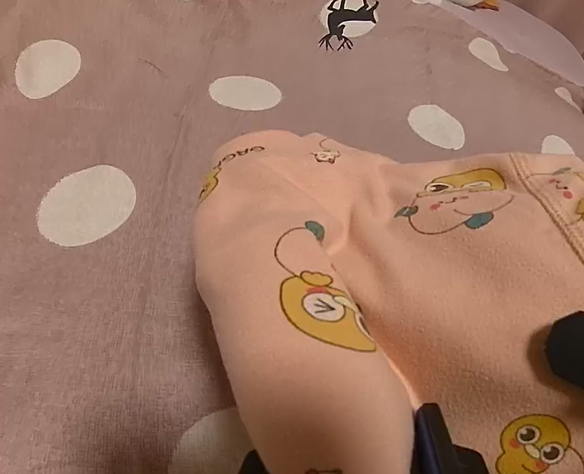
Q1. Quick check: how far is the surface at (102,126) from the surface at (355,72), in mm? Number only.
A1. 267

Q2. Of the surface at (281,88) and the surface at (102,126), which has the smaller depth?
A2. surface at (102,126)

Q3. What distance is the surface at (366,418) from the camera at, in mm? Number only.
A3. 82

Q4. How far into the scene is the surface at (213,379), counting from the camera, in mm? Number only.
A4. 178

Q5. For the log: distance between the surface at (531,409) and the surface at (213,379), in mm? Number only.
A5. 137

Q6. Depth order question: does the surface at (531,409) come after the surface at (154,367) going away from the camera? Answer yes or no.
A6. No.

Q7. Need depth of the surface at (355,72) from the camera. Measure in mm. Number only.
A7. 422

